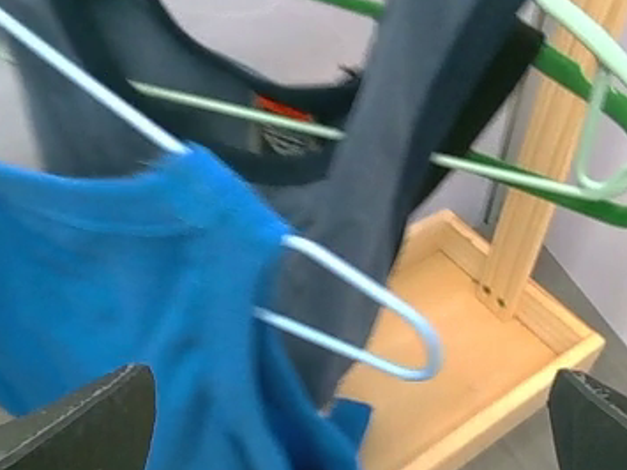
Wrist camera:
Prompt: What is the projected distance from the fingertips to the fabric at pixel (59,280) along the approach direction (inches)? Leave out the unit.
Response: 5.6

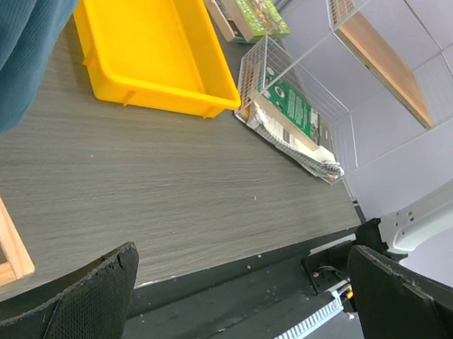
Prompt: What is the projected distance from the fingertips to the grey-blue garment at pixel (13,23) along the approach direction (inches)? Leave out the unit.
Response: 5.0

